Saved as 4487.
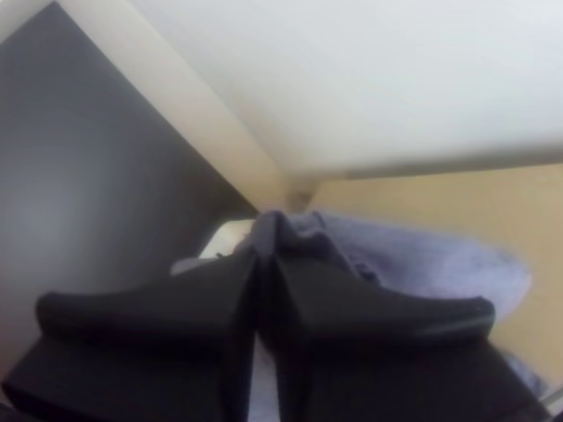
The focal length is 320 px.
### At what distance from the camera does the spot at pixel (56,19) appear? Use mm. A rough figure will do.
1064

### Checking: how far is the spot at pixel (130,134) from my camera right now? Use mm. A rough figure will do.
1370

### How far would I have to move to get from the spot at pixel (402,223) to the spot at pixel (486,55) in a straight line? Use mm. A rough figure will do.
340

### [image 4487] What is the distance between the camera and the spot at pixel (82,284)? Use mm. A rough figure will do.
1268

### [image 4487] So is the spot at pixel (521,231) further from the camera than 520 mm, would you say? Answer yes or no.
no

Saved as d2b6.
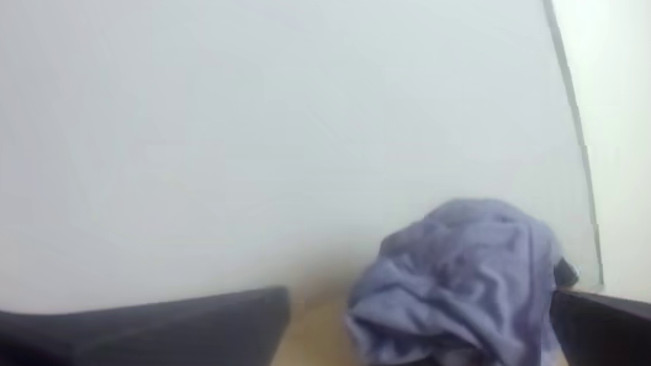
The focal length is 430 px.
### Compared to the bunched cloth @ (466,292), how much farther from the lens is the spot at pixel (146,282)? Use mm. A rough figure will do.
322

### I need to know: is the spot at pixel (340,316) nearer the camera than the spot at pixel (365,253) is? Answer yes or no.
yes

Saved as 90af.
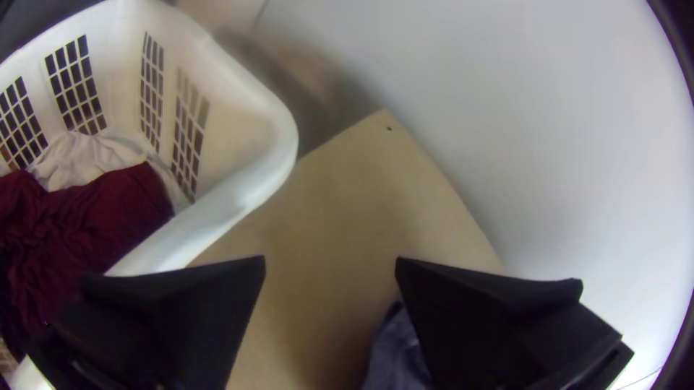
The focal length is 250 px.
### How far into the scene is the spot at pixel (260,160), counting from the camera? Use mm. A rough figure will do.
144

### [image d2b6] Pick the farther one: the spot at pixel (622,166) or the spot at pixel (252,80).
spot at pixel (622,166)

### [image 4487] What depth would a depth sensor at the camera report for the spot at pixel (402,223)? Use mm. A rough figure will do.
560

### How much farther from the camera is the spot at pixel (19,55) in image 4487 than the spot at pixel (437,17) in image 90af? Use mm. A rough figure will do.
723

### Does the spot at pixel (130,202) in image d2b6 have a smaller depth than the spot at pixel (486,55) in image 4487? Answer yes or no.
no

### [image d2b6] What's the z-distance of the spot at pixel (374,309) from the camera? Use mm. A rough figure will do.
379

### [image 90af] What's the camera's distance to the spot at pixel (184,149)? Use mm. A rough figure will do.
265

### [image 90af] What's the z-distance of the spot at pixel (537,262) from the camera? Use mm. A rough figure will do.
340

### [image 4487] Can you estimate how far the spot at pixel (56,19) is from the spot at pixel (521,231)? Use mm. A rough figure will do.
1882

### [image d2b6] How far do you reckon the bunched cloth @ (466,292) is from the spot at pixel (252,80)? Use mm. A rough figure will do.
445

